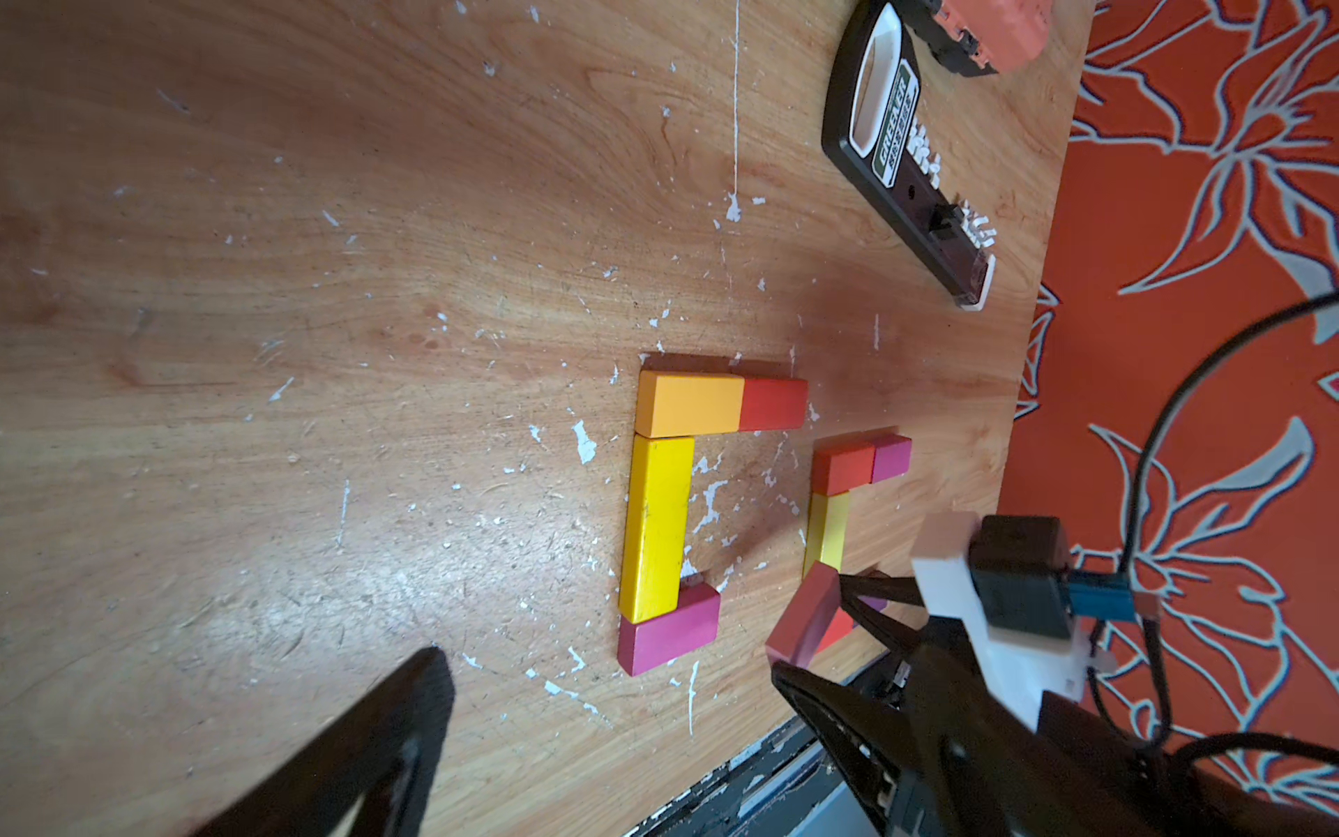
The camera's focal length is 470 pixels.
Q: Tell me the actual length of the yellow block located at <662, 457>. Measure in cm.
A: I'd put the yellow block located at <662, 457> at 9.0 cm.
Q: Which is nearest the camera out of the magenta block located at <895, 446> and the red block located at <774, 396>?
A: Should be the red block.
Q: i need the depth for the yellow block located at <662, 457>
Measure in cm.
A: Depth: 23.3 cm.
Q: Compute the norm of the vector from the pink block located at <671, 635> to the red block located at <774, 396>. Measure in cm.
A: approx 13.8 cm
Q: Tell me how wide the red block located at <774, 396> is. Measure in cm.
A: Close to 2.9 cm.
